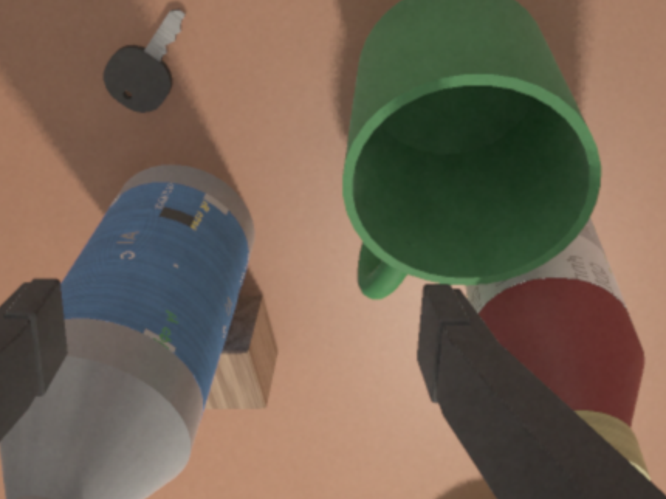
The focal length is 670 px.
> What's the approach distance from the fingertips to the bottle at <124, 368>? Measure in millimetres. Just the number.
22
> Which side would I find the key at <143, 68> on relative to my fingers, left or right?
left
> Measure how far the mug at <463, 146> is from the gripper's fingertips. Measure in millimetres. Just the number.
138
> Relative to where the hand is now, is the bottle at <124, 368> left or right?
left
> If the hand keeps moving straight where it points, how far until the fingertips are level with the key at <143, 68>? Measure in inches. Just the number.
4.7
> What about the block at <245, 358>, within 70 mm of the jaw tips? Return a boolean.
False
